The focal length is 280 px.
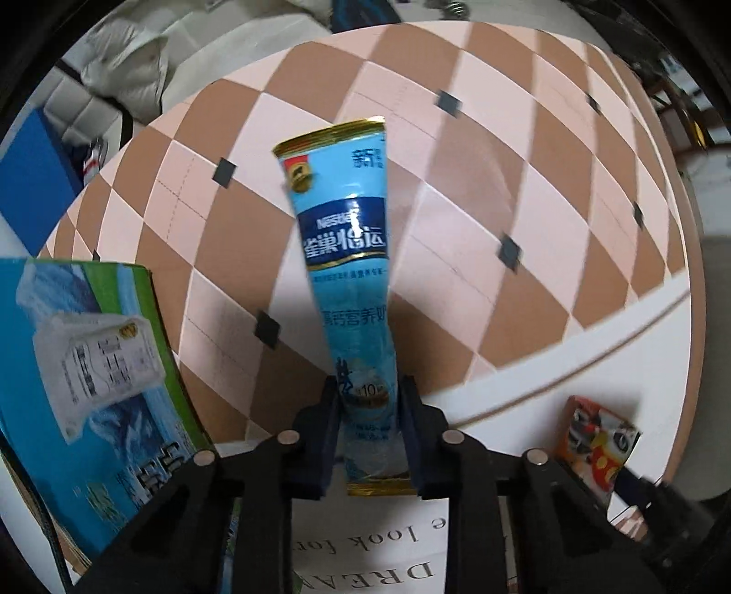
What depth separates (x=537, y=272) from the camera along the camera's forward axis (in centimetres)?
11.3

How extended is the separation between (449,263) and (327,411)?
77 mm

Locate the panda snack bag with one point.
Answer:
(596, 446)

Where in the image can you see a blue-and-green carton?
(87,389)

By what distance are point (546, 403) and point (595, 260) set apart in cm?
8.1

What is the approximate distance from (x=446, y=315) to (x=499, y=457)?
0.06 m

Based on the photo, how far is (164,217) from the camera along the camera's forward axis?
0.11m

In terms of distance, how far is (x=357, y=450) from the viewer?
4.42 inches

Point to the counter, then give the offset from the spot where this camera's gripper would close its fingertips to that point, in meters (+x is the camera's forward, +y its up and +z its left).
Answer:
(525, 151), offset (-0.024, 0.113, -0.079)

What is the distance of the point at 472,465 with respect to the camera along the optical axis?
0.213 feet

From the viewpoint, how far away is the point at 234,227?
0.376 feet

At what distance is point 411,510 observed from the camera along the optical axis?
0.426ft

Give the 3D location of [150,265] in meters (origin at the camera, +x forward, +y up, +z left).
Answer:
(0.118, 0.024, 0.117)

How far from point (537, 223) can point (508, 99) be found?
71mm

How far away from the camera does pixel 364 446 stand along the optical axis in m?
0.11

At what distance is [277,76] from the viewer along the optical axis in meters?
0.10

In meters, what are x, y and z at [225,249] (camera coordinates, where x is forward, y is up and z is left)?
(0.116, 0.028, 0.065)
